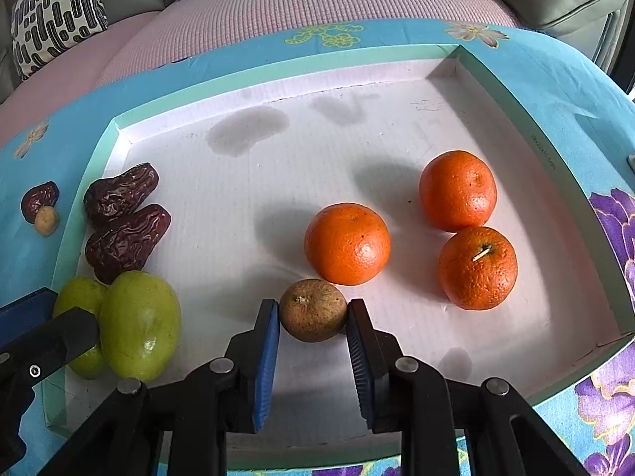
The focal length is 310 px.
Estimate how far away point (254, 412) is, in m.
0.067
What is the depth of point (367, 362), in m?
0.080
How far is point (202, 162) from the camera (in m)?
0.190
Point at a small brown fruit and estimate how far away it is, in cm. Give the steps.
Position in the image: (313, 310)
Endpoints: (279, 310), (346, 310)
Apparent size = 346 - 279 = 67 px
True size ≈ 2.5 cm
Distance from the camera = focal length · true size / apparent size = 310 · 2.5 / 67 = 11.6 cm
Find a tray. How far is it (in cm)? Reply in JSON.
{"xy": [410, 56], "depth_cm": 19.2}
